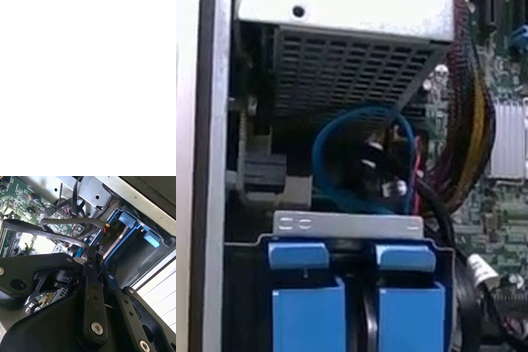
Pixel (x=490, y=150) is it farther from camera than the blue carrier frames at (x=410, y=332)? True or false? True.
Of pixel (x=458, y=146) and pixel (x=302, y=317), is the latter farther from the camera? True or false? False.
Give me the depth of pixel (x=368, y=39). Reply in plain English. Along the camera's viewing axis, pixel (x=368, y=39) is 18.0 centimetres out.
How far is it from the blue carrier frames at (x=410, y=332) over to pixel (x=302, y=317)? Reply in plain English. The straight-line distance between the blue carrier frames at (x=410, y=332) and pixel (x=302, y=317) is 3.2 centimetres.
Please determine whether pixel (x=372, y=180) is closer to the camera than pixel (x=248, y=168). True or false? False.
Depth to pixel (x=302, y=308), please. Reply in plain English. Pixel (x=302, y=308) lies at roughly 16.9 centimetres from the camera.
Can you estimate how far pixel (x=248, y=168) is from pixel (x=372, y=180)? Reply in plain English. The real-world distance between pixel (x=372, y=180) and pixel (x=248, y=168) is approximately 7.6 centimetres.
